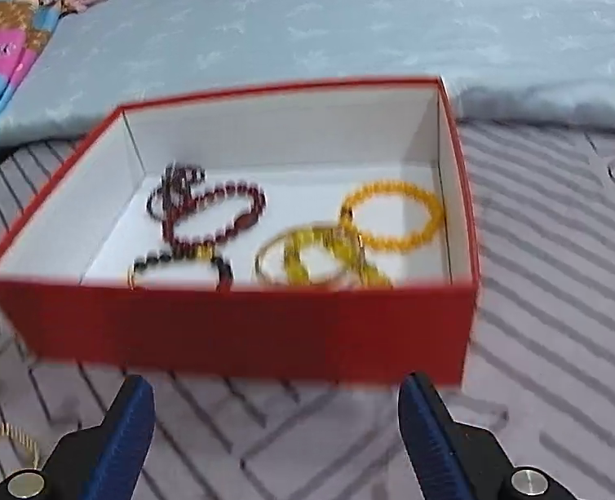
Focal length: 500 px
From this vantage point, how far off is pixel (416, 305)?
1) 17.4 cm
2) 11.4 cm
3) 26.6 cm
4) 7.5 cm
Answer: 1)
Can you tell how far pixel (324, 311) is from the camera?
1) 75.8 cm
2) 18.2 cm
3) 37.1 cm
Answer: 2)
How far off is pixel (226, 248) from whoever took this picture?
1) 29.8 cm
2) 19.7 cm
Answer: 1)
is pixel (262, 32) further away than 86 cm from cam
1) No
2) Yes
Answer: 1)
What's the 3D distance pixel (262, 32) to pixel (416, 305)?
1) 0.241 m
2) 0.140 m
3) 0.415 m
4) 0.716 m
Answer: 3)
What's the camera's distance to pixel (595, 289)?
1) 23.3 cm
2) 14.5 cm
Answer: 1)
